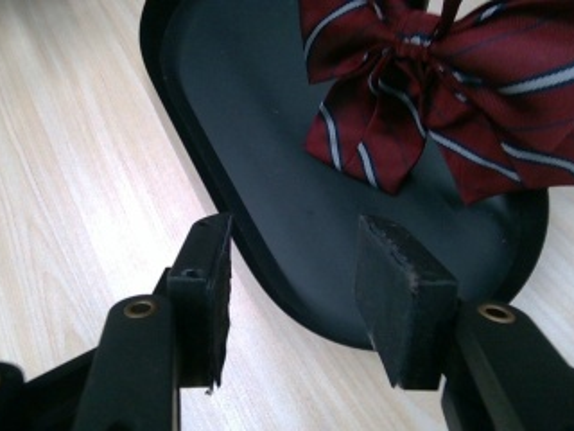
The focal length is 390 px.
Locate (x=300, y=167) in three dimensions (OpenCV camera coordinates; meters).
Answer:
(0.008, -0.030, 0.244)

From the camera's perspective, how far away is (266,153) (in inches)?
9.83

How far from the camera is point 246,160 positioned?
0.822 ft

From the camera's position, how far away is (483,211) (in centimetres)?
22.3

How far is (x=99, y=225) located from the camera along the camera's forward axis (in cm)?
25.6

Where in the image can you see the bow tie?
[452, 99]

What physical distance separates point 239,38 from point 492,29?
0.181m

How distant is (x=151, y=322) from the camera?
6.5 centimetres

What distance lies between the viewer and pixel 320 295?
0.735 ft

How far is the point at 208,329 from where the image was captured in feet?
0.237

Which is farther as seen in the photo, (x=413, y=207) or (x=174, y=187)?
(x=174, y=187)

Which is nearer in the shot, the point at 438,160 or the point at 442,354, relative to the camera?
the point at 442,354

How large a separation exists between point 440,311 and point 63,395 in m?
0.066

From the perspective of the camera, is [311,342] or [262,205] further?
[262,205]

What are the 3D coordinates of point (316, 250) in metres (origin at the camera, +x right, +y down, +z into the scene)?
(0.017, 0.020, 0.230)

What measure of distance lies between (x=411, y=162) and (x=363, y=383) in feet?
0.397

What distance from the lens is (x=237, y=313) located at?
0.228 meters

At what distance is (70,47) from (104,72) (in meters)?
0.045
